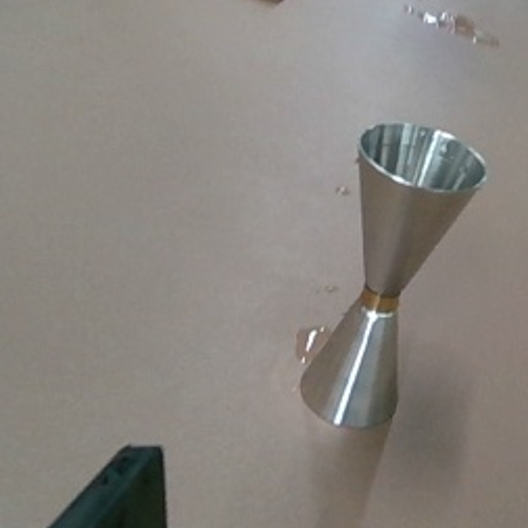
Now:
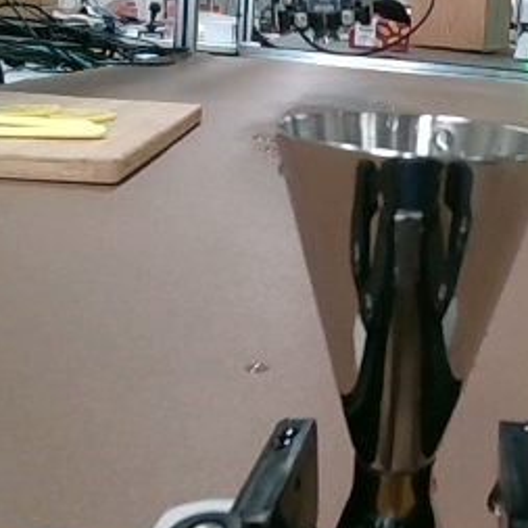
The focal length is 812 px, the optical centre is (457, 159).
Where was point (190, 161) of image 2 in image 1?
out of view
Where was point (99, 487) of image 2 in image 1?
[244, 242]
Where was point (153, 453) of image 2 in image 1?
[274, 230]
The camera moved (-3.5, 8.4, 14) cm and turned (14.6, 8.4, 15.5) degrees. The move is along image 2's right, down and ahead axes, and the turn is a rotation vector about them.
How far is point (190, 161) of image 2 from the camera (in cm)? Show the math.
Match in image 1: out of view, so can't triangulate
Depth ≈ 65.5 cm
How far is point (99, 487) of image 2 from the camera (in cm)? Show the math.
Match in image 1: (244, 242)
Lens distortion: small
Without the rotation = (244, 242) rotated by (-14.6, -8.4, -15.5) degrees = (155, 550)
Disparity in y = 550 - 487 = 63 px
Pixels from centre = 550 - 159 = 391 px
Depth = (focal length · move down - pixels from centre · move ahead) / disparity = (812 · 8.4 - 391 · 14) / 63 = (6820.8 - 5474) / 63 = 1346.8 / 63 = 21.4 cm
